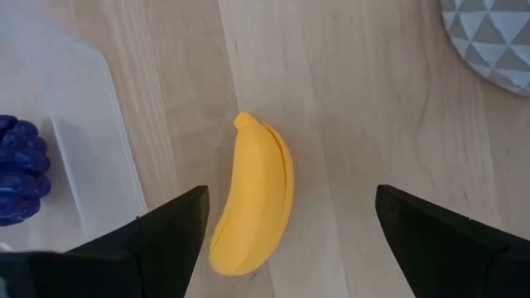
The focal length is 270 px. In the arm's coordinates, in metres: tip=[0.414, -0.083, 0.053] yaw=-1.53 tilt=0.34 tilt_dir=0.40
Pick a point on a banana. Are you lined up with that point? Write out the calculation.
Banana: at (254, 218)
Going straight down, the gripper lands at: (294, 181)
Offset right in the image: about -0.021 m
Offset up in the image: about -0.018 m
Image right, in the arm's axes = (cos(yaw), sin(yaw)) = (cos(-1.53), sin(-1.53)) = (0.041, -0.999)
Image up, in the arm's axes = (-sin(yaw), cos(yaw)) = (0.999, 0.041)
Move = offset right * image right + offset up * image up = -0.021 * (0.041, -0.999) + (-0.018) * (0.999, 0.041) = (-0.019, 0.020) m
New position = tip + move = (0.414, -0.083) + (-0.019, 0.020) = (0.395, -0.063) m
Length of the move = sqrt((-0.019)^2 + 0.020^2) = 0.028 m
Lined up (within 0.02 m)? 0.028 >= 0.02, so no
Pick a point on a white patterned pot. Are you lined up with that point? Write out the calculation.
White patterned pot: at (486, 24)
Going straight down, the gripper lands at: (294, 181)
Offset right in the image: about 0.087 m
Offset up in the image: about 0.076 m
Image right, in the arm's axes = (cos(yaw), sin(yaw)) = (cos(-1.53), sin(-1.53)) = (0.041, -0.999)
Image up, in the arm's axes = (-sin(yaw), cos(yaw)) = (0.999, 0.041)
Move = offset right * image right + offset up * image up = 0.087 * (0.041, -0.999) + 0.076 * (0.999, 0.041) = (0.079, -0.084) m
New position = tip + move = (0.414, -0.083) + (0.079, -0.084) = (0.493, -0.167) m
Length of the move = sqrt(0.079^2 + (-0.084)^2) = 0.115 m
Lined up (within 0.02 m)? 0.115 >= 0.02, so no
